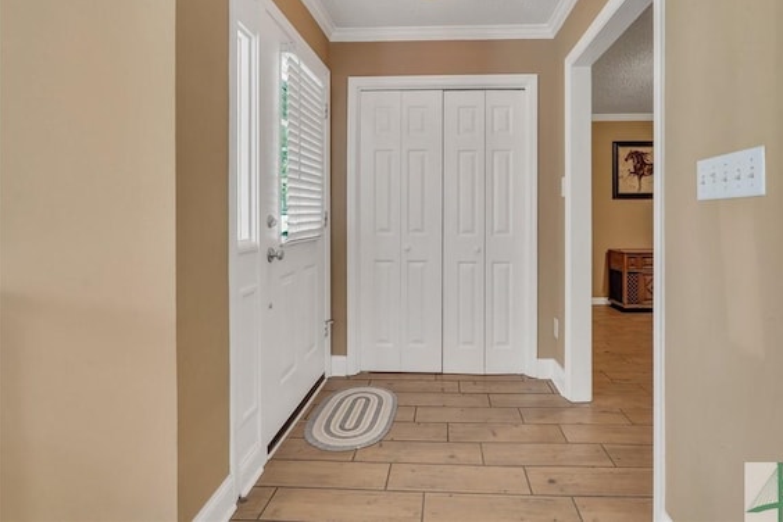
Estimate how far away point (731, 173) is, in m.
1.053
